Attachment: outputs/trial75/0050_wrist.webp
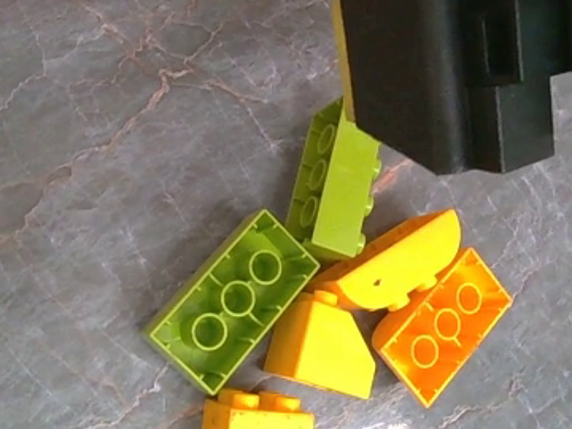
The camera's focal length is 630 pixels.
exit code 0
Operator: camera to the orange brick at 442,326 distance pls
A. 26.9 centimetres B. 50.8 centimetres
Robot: A
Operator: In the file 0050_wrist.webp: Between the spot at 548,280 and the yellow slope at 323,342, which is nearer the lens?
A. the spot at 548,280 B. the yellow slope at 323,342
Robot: B
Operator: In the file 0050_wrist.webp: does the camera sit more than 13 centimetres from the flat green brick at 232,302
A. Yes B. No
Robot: A
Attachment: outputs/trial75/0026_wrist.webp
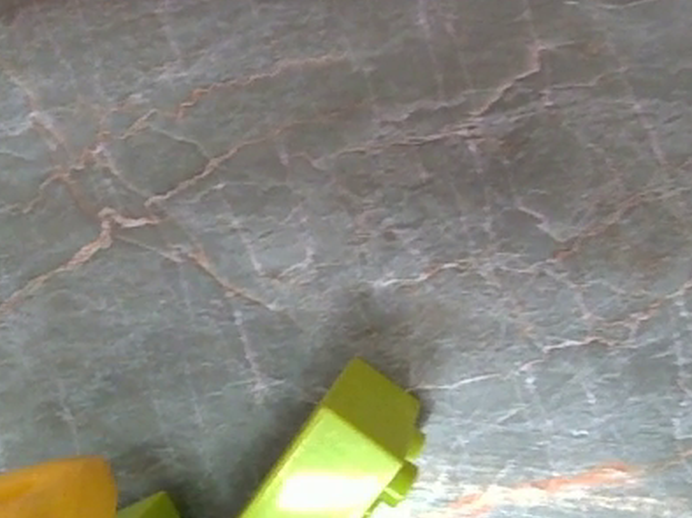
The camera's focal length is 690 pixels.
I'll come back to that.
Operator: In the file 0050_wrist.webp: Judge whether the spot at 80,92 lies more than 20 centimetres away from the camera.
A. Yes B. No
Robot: A
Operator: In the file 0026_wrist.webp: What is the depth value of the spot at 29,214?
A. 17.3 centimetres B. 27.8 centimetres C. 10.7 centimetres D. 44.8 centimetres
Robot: A
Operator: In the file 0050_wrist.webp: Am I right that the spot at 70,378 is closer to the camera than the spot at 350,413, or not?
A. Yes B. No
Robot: A
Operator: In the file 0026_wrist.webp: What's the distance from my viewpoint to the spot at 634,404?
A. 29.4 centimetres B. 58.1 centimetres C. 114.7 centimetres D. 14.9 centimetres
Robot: D
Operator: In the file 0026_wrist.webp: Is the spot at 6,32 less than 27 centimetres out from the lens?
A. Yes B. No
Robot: A
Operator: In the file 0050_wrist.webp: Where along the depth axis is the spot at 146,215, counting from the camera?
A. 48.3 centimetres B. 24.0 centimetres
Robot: B
